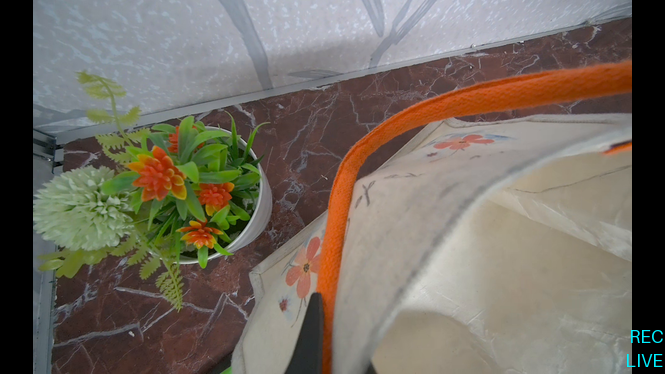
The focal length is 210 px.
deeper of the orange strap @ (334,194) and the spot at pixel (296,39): The spot at pixel (296,39).
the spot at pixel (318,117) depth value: 35.9 cm.
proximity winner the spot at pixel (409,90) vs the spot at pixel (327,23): The spot at pixel (327,23).
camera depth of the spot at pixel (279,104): 36.3 cm.
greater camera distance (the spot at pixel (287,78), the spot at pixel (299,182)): The spot at pixel (287,78).
